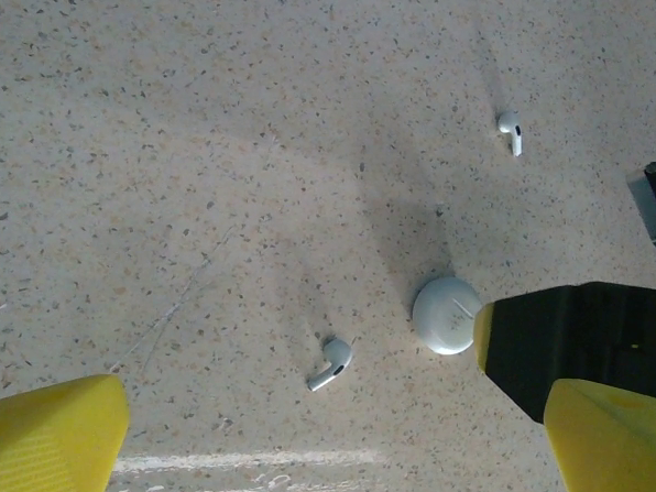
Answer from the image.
Is the spot at <78, 37> nearer the camera than the case seen at <448, 315>, or is it the reverse?

the spot at <78, 37>

What's the distance between the case seen at <448, 315> and the spot at <310, 99>?

15.5 centimeters

Report the depth value at the spot at <310, 99>.

25.1 centimeters

How much distance lies between the spot at <583, 488> and the spot at <404, 190>, point to point?

21.3 centimeters

What's the 3D distance the spot at <291, 108> to the spot at <265, 56>?

3.1 centimeters

